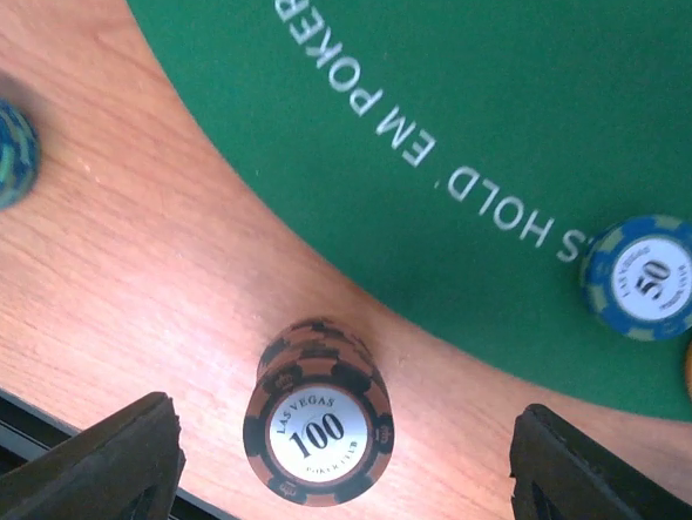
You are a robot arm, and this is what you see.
Is point [501, 92] at a shallower depth than point [569, 518]? Yes or no? Answer: no
Where along the depth axis is point [482, 176], counting from the camera? (in cm) Answer: 15.3 centimeters
Give me the depth of point [79, 387]. (in cm) Answer: 16.0 centimeters
What's the z-distance of point [391, 148] from the camera? (in cm) Answer: 15.2 centimeters
Estimate the distance between the camera and point [115, 55]. (in cm) Answer: 15.3 centimeters
